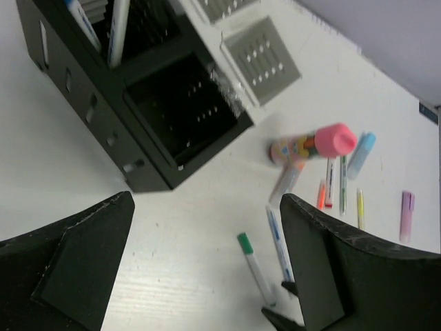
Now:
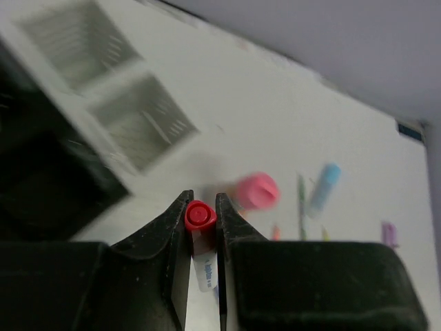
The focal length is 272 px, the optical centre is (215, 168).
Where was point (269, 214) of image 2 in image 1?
[318, 171]
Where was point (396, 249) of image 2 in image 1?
[412, 213]
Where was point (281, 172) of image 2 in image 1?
hidden
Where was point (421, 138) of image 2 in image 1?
[436, 119]
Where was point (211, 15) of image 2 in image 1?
out of view
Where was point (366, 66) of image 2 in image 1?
[403, 44]
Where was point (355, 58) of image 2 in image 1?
[395, 35]
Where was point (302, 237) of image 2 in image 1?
[342, 196]
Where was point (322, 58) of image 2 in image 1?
[364, 32]
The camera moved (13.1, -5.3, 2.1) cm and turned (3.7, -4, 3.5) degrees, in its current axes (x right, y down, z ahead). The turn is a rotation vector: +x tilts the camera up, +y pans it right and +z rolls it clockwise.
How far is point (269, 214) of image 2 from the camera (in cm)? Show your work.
Same point in image 1: (318, 171)
Lens distortion: small
Without the rotation = (318, 171) rotated by (-3.7, 4, -3.5) degrees = (341, 182)
Parallax in x = 341 - 269 = 72 px
Pixels from centre = 341 - 215 = 126 px
Depth = (focal length * move right - pixels from centre * move ahead) / parallax = (272 * 13.1 - 126 * 2.1) / 72 = (3563.2 - 264.6) / 72 = 3298.6 / 72 = 45.8 cm
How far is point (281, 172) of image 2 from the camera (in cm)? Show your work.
Same point in image 1: hidden, so can't triangulate
Depth ~ 47.8 cm
